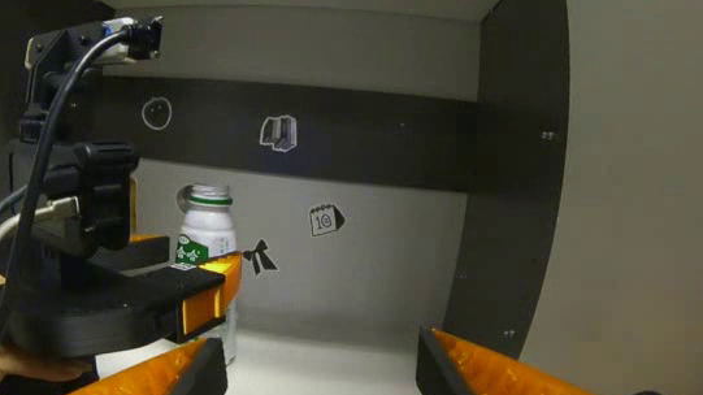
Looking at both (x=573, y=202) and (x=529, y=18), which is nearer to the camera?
(x=573, y=202)

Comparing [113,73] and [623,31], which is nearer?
[623,31]

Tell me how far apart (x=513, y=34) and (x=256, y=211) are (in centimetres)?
34.6

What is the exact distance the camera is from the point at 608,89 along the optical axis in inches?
6.08

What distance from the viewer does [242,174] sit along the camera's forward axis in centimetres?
46.4

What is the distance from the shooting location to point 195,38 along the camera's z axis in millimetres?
439

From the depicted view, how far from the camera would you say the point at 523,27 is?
289 millimetres

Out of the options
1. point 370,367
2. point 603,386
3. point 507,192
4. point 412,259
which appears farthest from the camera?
point 412,259

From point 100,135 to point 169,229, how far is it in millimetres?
170

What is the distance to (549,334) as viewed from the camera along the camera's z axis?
0.187 meters

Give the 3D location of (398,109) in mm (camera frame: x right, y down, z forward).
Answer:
(53, -108, 442)

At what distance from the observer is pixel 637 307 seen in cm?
12.3

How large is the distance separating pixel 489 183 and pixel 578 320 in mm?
229

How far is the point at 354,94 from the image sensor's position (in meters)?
0.442

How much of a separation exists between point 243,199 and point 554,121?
34.9cm

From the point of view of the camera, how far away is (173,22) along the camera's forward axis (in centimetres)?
43.7

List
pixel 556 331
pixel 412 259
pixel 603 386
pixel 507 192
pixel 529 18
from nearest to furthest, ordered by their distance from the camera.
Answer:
pixel 603 386
pixel 556 331
pixel 529 18
pixel 507 192
pixel 412 259

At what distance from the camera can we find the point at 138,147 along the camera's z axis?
0.465 meters

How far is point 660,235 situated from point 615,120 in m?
0.063

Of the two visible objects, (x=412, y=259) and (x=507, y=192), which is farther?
(x=412, y=259)

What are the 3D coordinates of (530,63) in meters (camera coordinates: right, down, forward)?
(0.138, -0.110, 0.276)

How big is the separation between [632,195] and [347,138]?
342 millimetres

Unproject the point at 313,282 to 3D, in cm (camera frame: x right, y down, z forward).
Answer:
(-4.3, 11.6, 48.3)
